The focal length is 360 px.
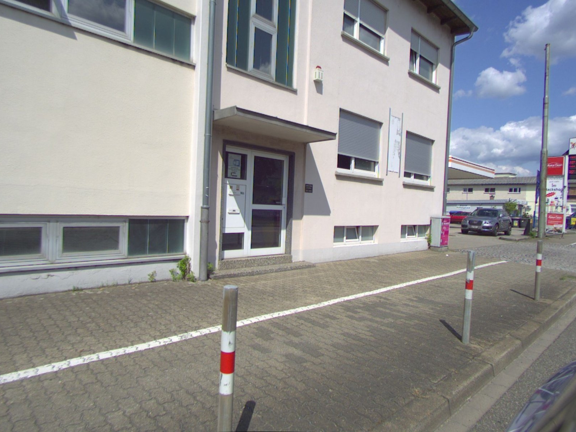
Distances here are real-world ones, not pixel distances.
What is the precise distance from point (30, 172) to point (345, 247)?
6717 millimetres

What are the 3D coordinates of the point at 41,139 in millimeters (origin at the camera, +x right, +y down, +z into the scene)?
(-3149, -944, 4343)

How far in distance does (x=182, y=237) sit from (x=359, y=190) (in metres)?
5.01

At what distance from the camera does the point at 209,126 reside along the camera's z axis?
5711 millimetres

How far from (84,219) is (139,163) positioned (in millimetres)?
1115

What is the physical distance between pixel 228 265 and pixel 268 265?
3.04 ft

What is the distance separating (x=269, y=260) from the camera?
7.18 meters

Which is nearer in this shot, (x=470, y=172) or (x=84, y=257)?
(x=84, y=257)

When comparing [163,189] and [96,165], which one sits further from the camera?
[163,189]

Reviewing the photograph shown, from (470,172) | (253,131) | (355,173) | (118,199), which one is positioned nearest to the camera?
(118,199)

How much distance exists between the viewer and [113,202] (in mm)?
5018

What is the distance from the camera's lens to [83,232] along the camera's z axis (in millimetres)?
5046

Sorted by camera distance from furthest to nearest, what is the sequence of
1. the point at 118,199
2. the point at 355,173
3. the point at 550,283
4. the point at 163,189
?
the point at 355,173 > the point at 550,283 > the point at 163,189 > the point at 118,199

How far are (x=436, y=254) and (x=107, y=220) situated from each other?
9.23 meters

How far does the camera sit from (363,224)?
953 cm

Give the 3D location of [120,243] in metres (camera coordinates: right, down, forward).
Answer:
(-2.47, 0.39, 5.11)

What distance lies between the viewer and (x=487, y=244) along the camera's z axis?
609 inches

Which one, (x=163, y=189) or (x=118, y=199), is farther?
(x=163, y=189)

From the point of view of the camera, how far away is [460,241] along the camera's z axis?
16841mm

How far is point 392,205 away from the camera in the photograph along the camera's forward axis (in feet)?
34.4

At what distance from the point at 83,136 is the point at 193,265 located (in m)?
2.49

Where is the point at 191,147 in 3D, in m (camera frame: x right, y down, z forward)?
(-1.62, -1.11, 5.87)

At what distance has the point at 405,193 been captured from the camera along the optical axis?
36.0 ft
